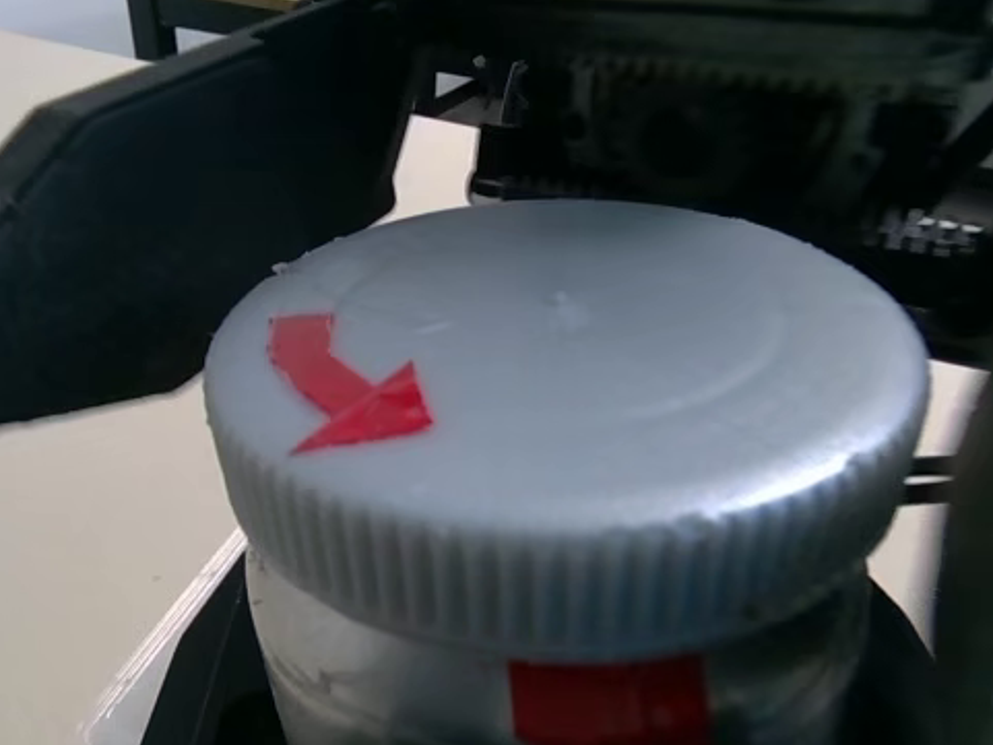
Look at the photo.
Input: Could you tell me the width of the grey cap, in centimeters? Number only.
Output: 5.4
